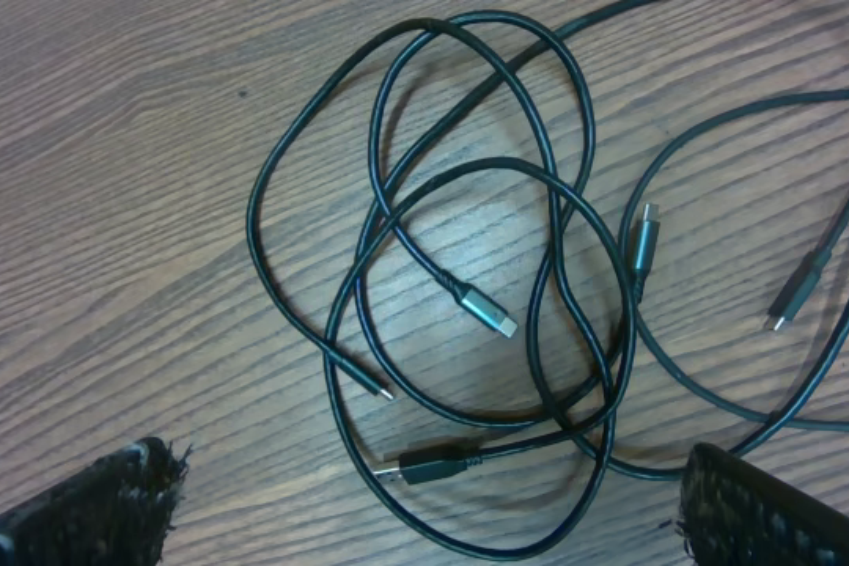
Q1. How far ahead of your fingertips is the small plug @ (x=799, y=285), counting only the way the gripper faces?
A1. 13 cm.

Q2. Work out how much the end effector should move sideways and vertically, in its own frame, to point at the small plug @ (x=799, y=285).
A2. Right: 15 cm, down: 2 cm.

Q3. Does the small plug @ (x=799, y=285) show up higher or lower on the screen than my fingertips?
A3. Higher.

